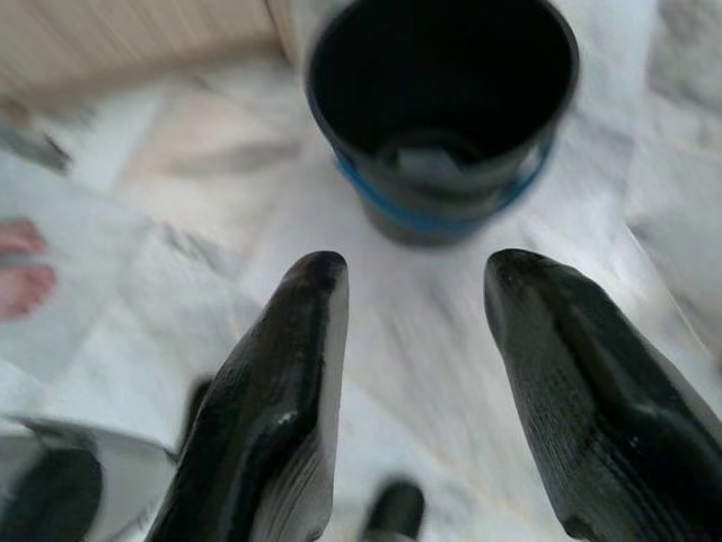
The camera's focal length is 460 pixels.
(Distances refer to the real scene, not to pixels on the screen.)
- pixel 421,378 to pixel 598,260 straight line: 32.3 centimetres
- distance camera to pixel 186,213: 80.3 centimetres
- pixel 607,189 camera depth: 72.2 centimetres
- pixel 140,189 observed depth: 83.7 centimetres
